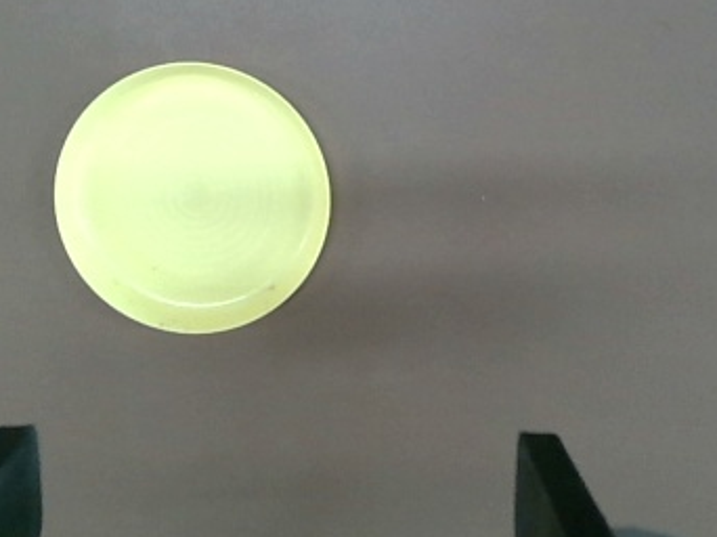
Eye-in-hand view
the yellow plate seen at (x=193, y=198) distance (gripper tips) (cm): 40.6
